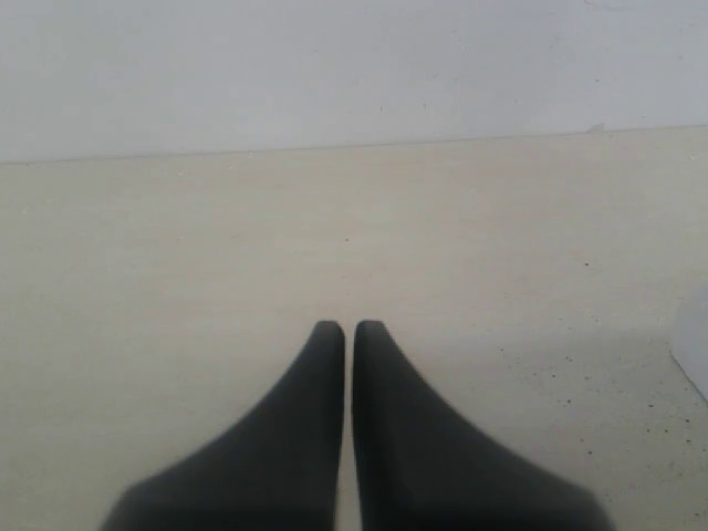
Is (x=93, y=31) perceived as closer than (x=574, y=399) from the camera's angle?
No

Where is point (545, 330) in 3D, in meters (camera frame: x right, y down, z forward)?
(0.138, 0.064, 0.389)

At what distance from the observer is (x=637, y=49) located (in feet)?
2.069

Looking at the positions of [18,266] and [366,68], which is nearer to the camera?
[18,266]

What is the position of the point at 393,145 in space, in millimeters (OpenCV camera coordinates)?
(51, -118, 678)

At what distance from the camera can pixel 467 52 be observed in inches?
24.37

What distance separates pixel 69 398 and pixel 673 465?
0.358 metres

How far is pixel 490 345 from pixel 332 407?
0.317m

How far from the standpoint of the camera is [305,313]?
411 mm

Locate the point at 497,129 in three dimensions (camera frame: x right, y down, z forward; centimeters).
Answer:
(18.0, -13.7, 67.9)

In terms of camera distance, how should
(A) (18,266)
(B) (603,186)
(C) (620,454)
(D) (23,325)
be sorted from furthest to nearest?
(B) (603,186), (A) (18,266), (D) (23,325), (C) (620,454)

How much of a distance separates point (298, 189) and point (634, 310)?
1.110 feet

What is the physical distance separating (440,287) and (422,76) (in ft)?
0.987

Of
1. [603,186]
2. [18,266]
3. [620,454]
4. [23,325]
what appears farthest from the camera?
[603,186]

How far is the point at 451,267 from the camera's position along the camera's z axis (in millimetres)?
456

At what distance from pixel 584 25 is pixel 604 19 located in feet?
0.071

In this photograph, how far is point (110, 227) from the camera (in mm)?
529

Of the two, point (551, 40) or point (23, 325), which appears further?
point (551, 40)

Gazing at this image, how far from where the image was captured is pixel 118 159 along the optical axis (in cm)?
66.3

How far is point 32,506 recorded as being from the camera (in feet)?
0.943

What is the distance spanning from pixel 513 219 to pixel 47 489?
0.418m

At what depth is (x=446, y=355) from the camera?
1.217 ft

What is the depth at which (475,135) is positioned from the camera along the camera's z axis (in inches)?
26.81
